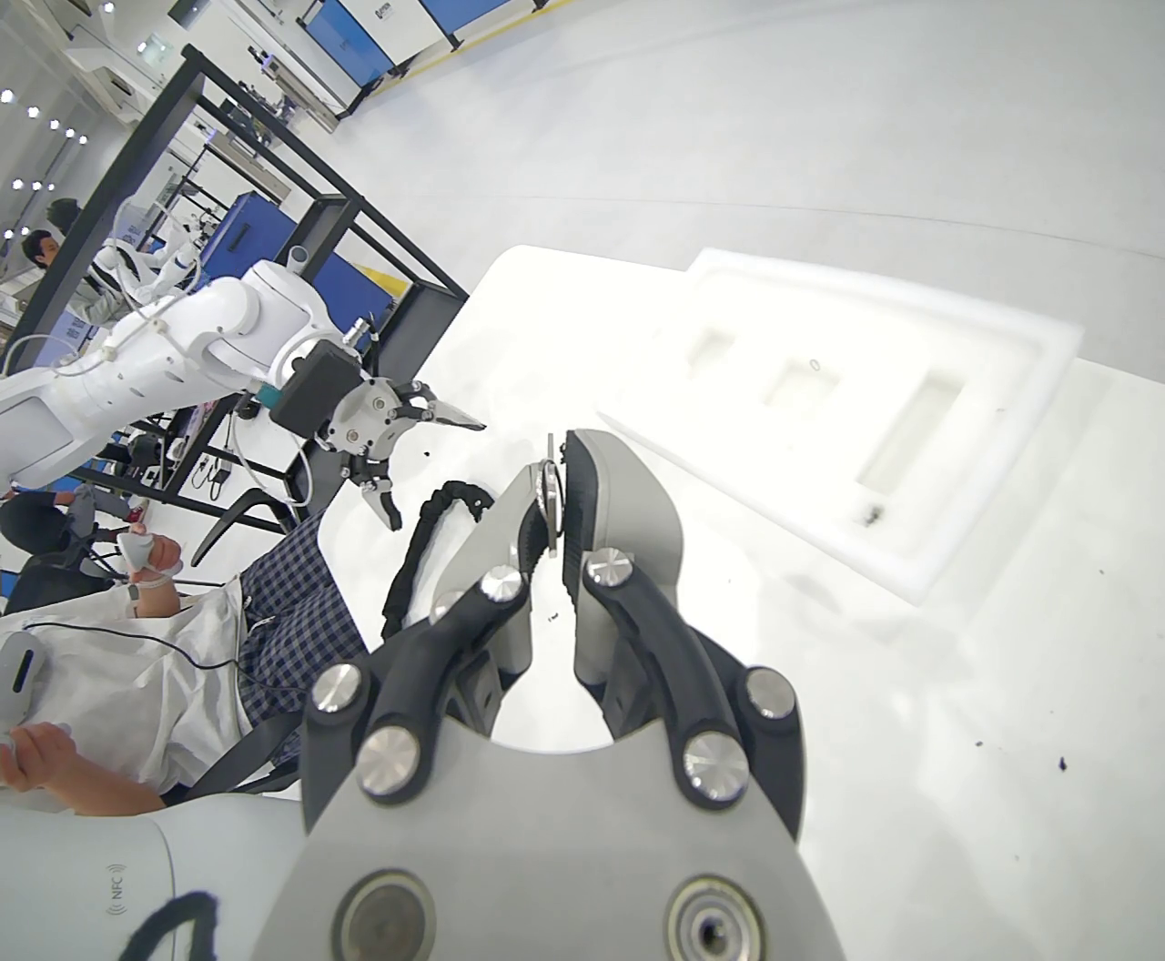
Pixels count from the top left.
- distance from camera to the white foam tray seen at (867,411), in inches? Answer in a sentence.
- I'd say 12.2 inches.
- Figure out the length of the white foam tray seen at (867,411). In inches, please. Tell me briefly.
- close to 11.8 inches
